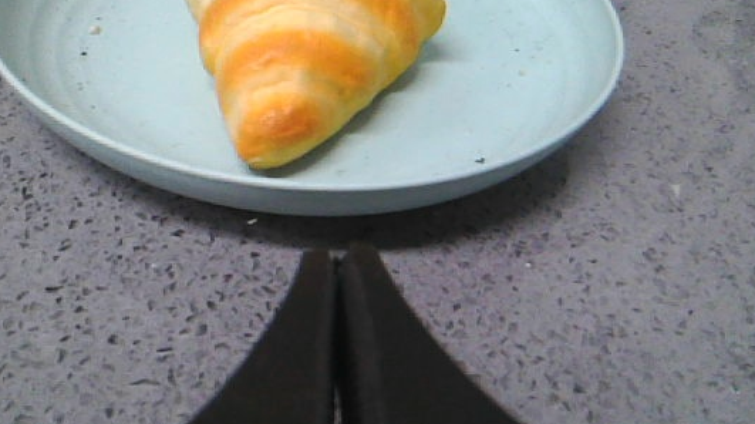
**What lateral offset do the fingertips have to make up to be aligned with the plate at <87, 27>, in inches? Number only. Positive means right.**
-3.3

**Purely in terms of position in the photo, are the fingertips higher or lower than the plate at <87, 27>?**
lower

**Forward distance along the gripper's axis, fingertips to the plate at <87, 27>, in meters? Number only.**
0.132

